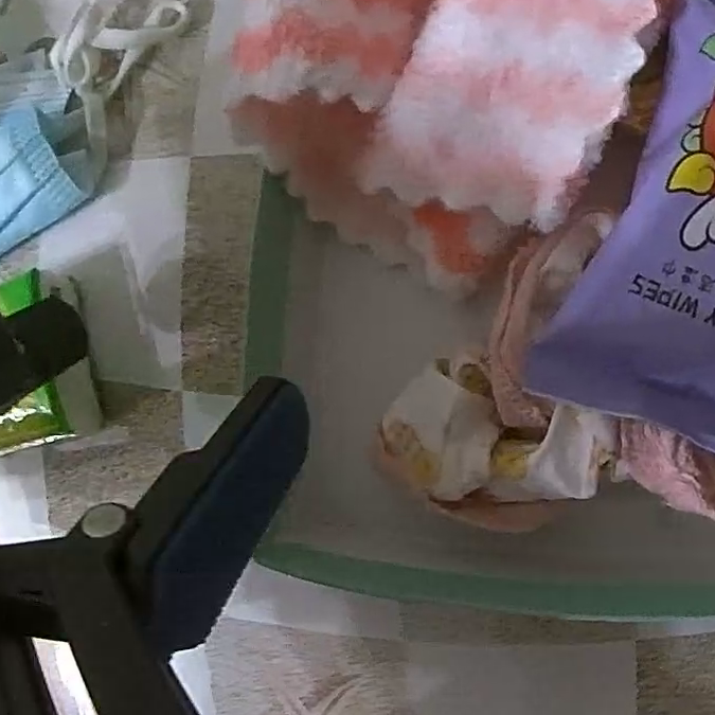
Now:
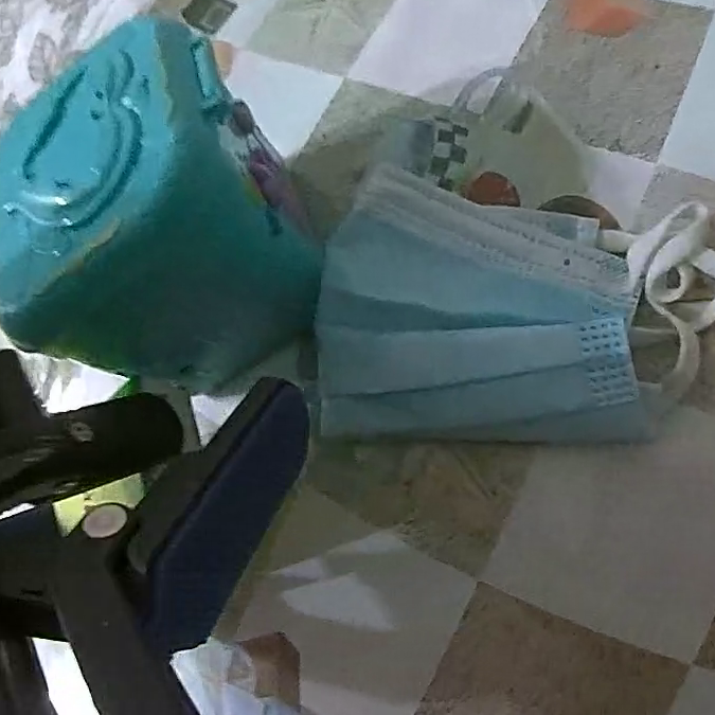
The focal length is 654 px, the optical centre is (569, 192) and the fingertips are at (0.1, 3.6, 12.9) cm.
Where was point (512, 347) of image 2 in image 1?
out of view
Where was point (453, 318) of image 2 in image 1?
out of view
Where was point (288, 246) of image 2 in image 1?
out of view
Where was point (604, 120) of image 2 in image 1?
out of view
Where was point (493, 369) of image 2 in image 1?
out of view
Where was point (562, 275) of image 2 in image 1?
[21, 100]
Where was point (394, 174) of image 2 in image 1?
out of view
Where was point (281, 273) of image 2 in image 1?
out of view
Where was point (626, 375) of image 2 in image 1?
[45, 151]
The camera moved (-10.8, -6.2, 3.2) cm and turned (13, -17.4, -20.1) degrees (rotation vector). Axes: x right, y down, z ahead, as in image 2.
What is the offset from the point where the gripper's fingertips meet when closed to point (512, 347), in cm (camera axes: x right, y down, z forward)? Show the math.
Match in image 1: out of view, so can't triangulate
Depth ≈ 15.6 cm
Right of the camera = (x - centre x) · depth / focal length = (512 - 569) · 15.6 / 654 = -1.4 cm
Down from the camera = (y - centre y) · depth / focal length = (347 - 192) · 15.6 / 654 = 3.7 cm
Offset = (right, down, depth) - fingertips = (-1.4, 3.7, 15.6) - (0.1, 3.6, 12.9) = (-1.5, 0.1, 2.7) cm
Between the fingers? no
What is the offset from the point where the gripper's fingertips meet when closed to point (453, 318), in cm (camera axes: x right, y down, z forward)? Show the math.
Match in image 1: out of view, so can't triangulate
Depth ≈ 16.2 cm
Right of the camera = (x - centre x) · depth / focal length = (453 - 569) · 16.2 / 654 = -2.9 cm
Down from the camera = (y - centre y) · depth / focal length = (318 - 192) · 16.2 / 654 = 3.1 cm
Offset = (right, down, depth) - fingertips = (-2.9, 3.1, 16.2) - (0.1, 3.6, 12.9) = (-3.0, -0.5, 3.3) cm
Between the fingers? no
